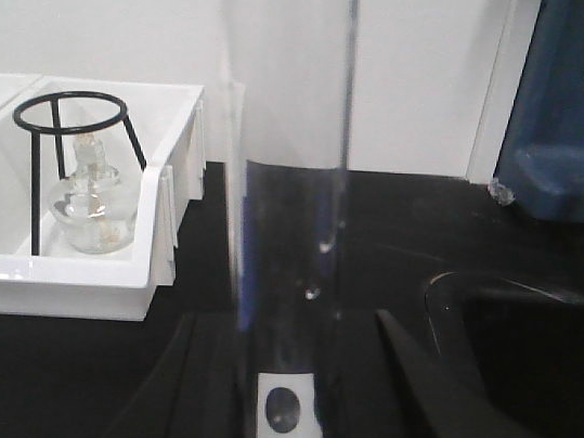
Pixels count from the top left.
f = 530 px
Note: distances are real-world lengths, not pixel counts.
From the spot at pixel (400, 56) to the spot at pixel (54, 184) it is 35.3 centimetres.
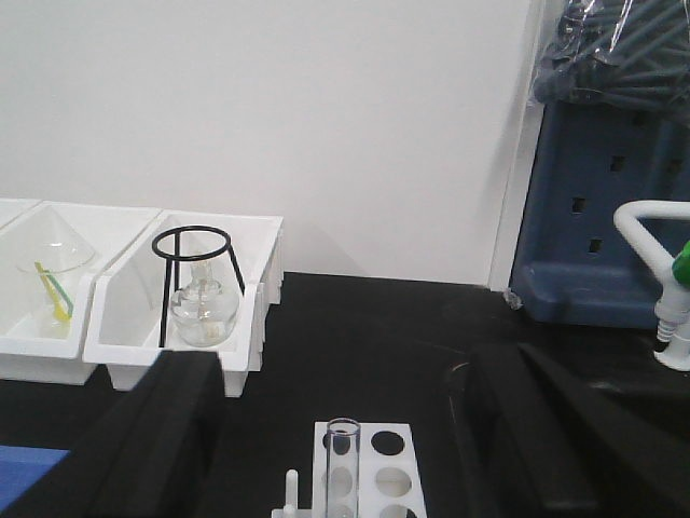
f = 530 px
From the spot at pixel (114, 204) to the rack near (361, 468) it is 55.8 centimetres.
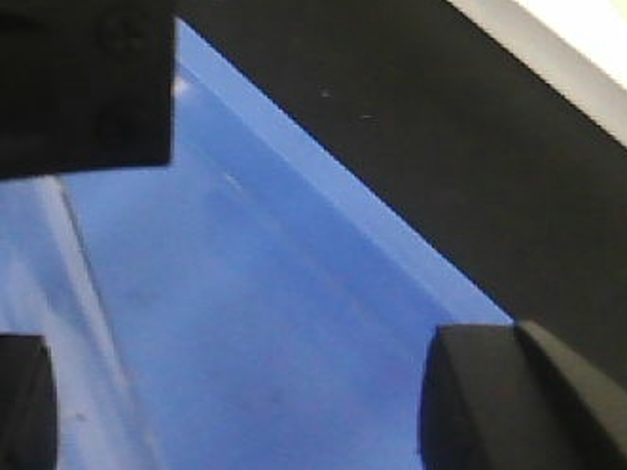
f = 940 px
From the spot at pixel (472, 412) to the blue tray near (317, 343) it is 25.1 centimetres.
